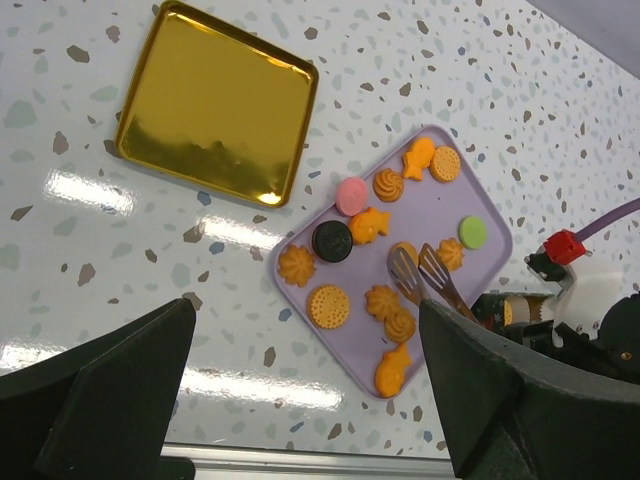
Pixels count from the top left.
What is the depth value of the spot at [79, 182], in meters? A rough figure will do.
0.35
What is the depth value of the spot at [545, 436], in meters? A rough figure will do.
0.07
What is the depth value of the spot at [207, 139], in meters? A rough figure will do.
0.39
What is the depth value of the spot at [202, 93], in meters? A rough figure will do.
0.39
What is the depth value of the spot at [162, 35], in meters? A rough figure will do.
0.38
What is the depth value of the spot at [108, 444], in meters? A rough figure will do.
0.09
